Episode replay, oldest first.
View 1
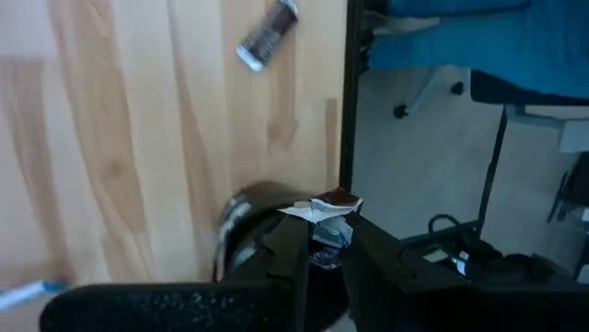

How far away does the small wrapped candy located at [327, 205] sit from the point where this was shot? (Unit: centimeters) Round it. Close to 10cm.
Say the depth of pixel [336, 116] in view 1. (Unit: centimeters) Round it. About 37cm from the camera.
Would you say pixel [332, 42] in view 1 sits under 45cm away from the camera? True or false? True
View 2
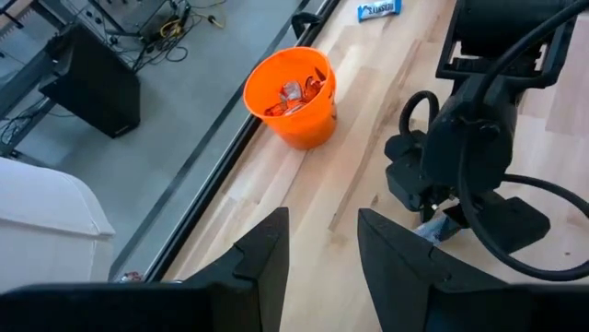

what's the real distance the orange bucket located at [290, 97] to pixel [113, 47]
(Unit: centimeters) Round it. Looks like 314cm.
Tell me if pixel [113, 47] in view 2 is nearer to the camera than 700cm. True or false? True
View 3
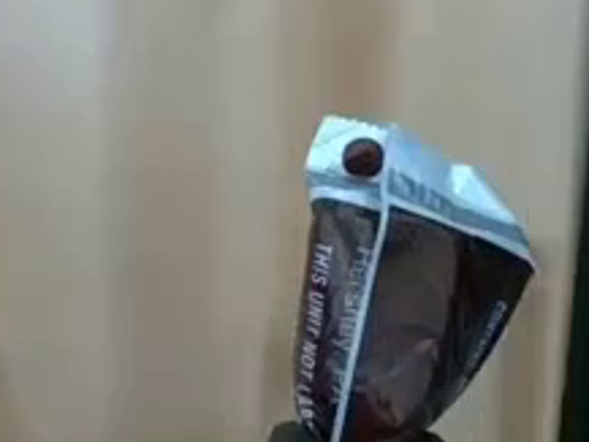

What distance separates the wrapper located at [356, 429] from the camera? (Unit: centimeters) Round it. It's 9cm away.
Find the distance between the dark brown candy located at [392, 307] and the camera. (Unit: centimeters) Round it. Estimated at 10cm.
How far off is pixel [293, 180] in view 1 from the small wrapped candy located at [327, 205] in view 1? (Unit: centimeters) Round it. Around 27cm.
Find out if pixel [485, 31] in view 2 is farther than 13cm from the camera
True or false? True
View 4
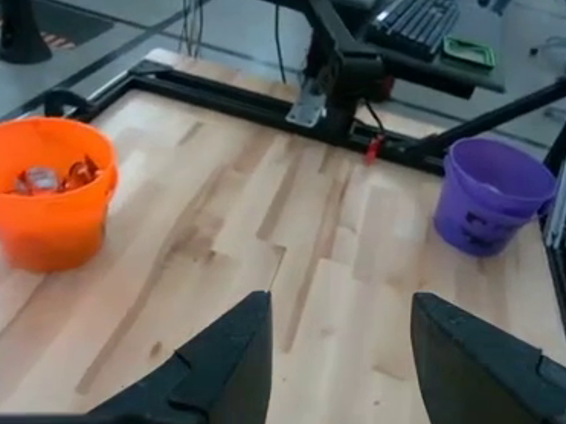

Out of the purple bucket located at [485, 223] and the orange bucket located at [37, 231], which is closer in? The orange bucket.
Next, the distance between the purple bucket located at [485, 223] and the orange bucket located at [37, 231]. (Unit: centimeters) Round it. Estimated: 53cm.
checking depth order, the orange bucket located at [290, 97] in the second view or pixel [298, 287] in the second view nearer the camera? Pixel [298, 287] in the second view is closer.
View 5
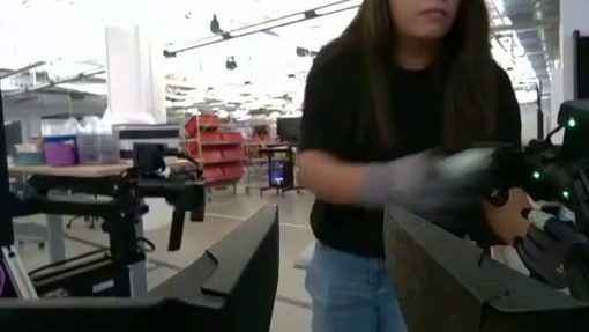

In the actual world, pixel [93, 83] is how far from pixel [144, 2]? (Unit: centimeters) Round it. It comes to 128cm.
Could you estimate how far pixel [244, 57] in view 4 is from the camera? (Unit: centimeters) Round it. About 327cm from the camera.
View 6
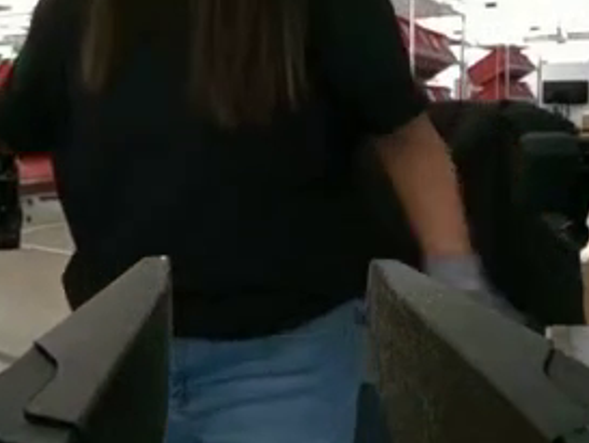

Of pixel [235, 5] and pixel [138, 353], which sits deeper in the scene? I'd go with pixel [235, 5].
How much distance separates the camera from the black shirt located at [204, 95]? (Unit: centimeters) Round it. The depth is 73cm.
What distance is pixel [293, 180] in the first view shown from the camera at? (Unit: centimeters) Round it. Somewhere near 37cm.
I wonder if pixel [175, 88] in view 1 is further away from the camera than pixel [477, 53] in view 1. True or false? False
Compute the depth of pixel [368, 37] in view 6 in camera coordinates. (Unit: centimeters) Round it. That's 74cm.
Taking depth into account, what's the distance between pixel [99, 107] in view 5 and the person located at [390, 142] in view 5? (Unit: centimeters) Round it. Somewhere around 517cm.
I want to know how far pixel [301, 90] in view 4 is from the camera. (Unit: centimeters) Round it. Looks like 94cm.
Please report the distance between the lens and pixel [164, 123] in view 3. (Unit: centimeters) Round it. Around 23cm.
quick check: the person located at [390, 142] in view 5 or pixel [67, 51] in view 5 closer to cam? Pretty sure it's the person located at [390, 142] in view 5.
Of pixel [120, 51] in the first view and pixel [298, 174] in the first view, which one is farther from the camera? Pixel [298, 174] in the first view is further away.
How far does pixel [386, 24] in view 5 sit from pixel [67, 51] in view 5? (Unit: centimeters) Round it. My estimate is 527cm.
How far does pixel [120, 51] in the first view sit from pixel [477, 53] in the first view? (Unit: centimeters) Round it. Somewhere around 85cm.
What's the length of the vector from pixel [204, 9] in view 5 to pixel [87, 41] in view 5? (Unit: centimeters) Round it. Just about 156cm.
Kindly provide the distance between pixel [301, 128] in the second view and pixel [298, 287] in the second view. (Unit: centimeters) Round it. Estimated: 24cm.
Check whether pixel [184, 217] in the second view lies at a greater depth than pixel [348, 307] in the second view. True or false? True
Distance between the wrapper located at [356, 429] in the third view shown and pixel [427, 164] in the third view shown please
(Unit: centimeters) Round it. Close to 3cm.
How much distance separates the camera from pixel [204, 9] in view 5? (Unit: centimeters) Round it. Approximately 505cm.
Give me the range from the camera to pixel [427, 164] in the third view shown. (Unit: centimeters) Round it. It's roughly 10cm from the lens.
